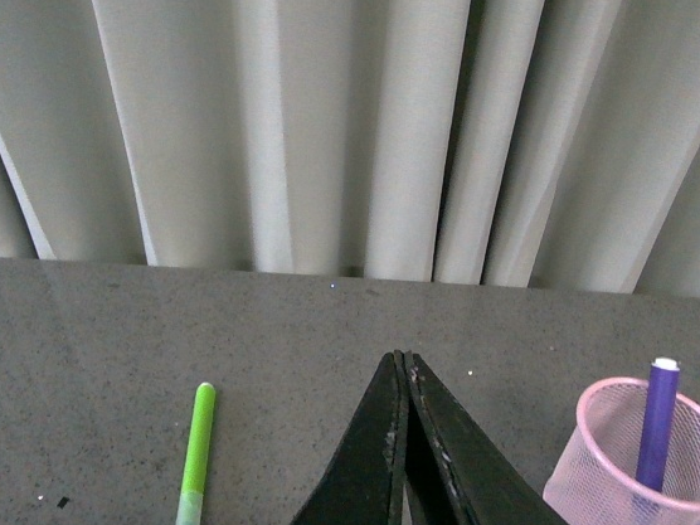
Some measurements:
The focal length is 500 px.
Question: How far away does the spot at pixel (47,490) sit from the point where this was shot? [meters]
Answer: Approximately 0.345 m

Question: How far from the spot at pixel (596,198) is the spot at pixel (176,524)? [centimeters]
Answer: Approximately 51.1 cm

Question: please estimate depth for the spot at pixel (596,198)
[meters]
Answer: Approximately 0.556 m

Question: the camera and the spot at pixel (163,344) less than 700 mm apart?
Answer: Yes

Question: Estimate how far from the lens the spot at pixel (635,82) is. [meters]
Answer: Approximately 0.481 m

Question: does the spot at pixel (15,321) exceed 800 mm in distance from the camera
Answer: No

